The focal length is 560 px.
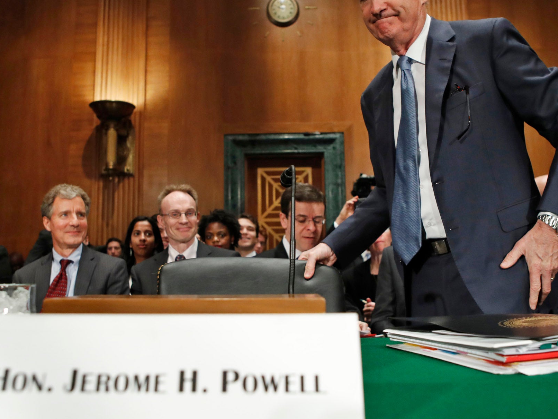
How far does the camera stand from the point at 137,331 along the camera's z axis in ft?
1.67

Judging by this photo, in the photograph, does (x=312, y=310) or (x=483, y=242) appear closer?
(x=312, y=310)

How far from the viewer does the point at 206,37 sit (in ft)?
19.1

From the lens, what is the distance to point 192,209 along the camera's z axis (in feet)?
11.4

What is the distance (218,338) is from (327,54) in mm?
5573

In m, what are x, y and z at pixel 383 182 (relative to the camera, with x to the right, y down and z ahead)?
(0.30, -0.08, 1.61)

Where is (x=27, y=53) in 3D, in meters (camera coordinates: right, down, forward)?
(-2.72, -1.68, 5.91)

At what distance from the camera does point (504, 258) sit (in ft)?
4.13

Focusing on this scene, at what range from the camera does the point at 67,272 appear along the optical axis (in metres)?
3.06

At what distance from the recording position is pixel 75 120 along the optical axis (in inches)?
227

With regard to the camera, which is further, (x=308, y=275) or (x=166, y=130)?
(x=166, y=130)

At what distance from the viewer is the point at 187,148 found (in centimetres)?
569

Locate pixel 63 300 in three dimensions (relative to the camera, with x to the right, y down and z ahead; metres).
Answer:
(-0.22, 0.10, 0.58)

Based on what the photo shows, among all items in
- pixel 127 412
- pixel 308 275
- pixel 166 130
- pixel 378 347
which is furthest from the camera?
pixel 166 130

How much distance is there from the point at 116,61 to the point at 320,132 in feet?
7.37

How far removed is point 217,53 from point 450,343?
535 cm

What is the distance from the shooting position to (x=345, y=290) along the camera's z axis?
130 inches

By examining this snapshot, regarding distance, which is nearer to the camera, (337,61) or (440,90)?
(440,90)

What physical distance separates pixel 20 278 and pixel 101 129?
3.14 m

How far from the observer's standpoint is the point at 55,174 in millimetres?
5712

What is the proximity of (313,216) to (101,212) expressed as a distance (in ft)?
10.1

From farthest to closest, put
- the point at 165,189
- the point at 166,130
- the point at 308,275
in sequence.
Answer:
the point at 166,130, the point at 165,189, the point at 308,275

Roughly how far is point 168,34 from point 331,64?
1754 millimetres
